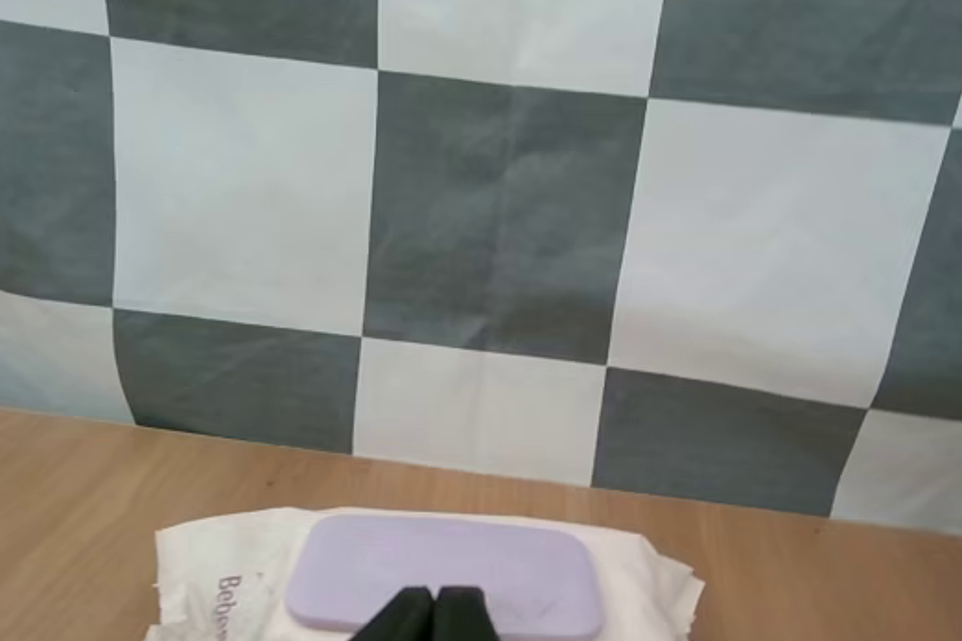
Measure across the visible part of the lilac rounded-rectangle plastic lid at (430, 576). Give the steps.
Physical size ≈ 10.9 cm
Edges: (297, 567), (598, 588)
Size in pixels = sqrt((598 - 297)^2 + (588 - 567)^2) = 302 px
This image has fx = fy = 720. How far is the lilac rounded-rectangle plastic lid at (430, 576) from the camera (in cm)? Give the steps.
Distance from the camera = focal length * physical size / size in pixels = 720 * 10.9 / 302 = 26.0 cm
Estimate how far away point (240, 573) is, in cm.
28.7
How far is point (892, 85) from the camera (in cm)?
36.5
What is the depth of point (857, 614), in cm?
37.8
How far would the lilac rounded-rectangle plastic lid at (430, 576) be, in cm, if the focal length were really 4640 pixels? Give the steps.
Distance from the camera = focal length * physical size / size in pixels = 4640 * 10.9 / 302 = 167.5 cm
